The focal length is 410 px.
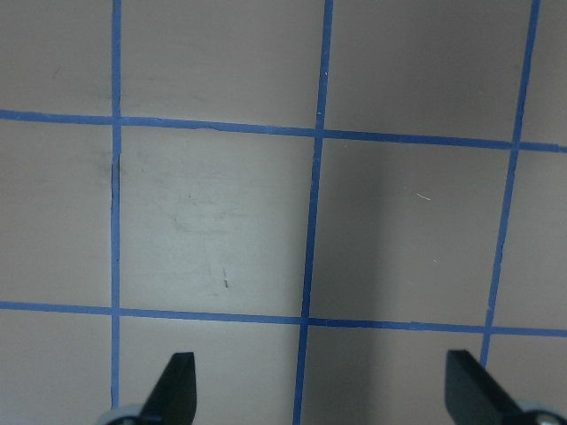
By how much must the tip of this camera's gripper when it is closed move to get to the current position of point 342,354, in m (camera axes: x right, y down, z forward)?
(0.060, 0.129, 0.376)

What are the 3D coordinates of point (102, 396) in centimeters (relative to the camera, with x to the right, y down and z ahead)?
(-24.4, 24.3, 53.8)

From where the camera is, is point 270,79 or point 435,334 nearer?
point 270,79

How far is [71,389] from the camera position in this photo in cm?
53.6

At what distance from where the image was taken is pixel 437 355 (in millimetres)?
540

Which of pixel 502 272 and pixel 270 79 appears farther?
pixel 502 272

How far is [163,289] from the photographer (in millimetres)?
518

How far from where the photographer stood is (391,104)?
1.607ft

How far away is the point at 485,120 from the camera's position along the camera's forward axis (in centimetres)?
49.5

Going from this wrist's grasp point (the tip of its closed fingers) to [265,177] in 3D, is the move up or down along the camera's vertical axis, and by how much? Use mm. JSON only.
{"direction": "up", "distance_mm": 100}

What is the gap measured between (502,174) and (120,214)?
1.555ft

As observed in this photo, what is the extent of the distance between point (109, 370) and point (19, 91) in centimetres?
36.2

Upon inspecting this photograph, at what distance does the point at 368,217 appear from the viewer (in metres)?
0.510

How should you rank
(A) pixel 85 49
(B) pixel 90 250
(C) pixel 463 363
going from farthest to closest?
(B) pixel 90 250 > (A) pixel 85 49 > (C) pixel 463 363

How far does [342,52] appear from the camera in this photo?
1.574 ft

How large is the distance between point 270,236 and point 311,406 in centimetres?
23.8

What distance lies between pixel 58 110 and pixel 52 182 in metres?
0.087

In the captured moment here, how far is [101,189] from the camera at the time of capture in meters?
0.497

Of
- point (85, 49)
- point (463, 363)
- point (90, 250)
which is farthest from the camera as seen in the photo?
point (90, 250)

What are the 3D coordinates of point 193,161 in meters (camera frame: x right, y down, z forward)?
(-0.113, -0.061, 0.495)

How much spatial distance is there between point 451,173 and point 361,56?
0.179 metres

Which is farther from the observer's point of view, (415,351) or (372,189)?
(415,351)

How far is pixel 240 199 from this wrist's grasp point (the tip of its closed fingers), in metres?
0.358

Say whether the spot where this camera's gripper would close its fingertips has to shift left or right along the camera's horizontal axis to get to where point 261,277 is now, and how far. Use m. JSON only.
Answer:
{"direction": "left", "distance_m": 0.044}

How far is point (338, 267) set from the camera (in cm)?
51.9

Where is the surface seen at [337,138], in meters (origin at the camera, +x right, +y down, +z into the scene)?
(0.060, -0.088, 0.495)

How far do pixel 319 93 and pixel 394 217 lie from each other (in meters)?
0.178
